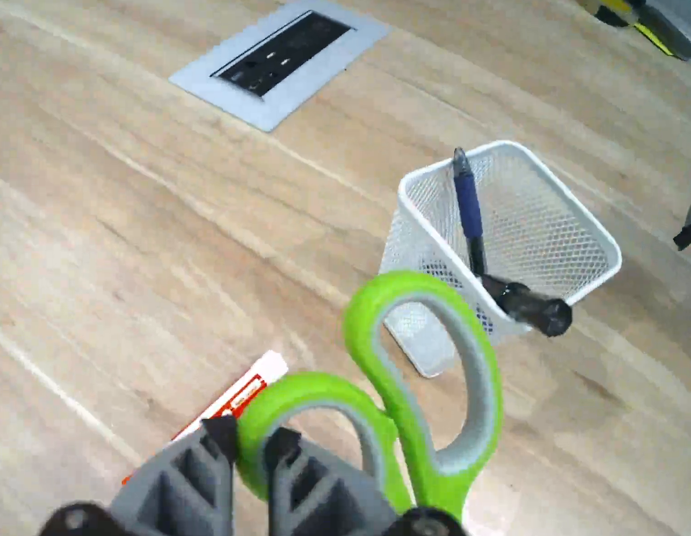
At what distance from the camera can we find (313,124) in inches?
16.19

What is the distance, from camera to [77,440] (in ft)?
0.728

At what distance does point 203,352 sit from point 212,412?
1.86 inches

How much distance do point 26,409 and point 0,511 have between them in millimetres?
61

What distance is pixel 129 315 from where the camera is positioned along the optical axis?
0.272m

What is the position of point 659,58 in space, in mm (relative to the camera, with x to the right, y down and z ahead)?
(526, -348, 714)

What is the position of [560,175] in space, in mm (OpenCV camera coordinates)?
(208, -90, 451)

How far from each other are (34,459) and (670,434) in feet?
1.441

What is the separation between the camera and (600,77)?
0.597 m

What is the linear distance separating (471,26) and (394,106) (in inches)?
9.30

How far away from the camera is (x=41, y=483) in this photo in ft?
0.669

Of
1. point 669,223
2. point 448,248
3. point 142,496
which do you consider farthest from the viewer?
point 669,223

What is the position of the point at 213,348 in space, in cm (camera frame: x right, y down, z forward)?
(-8.2, 5.0, 27.4)

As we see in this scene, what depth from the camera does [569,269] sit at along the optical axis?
27.0cm

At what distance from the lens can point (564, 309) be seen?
0.177 metres

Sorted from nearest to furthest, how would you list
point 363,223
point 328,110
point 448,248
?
point 448,248, point 363,223, point 328,110

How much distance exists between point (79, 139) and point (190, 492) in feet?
1.196

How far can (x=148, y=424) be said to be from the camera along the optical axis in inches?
9.36

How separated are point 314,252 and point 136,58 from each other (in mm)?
286

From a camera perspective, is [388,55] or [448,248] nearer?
[448,248]

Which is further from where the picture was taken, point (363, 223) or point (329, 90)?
point (329, 90)

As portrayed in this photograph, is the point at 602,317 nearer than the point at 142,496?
No

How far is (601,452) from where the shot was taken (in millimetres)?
300
